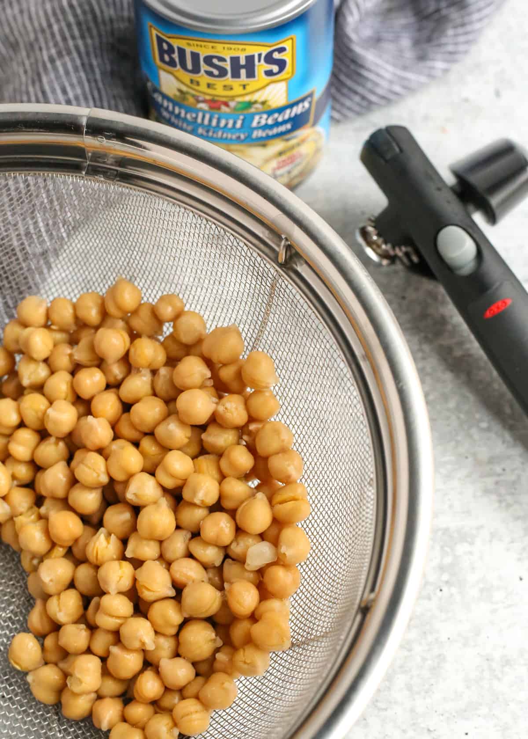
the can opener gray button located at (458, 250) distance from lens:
0.359 metres
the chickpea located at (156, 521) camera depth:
0.321 metres
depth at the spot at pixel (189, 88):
0.354 metres
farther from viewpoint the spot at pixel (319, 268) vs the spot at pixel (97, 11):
the spot at pixel (97, 11)
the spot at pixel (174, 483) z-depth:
0.330 metres
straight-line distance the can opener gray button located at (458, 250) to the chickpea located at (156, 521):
0.129 metres
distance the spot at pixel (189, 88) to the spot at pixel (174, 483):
0.124 metres
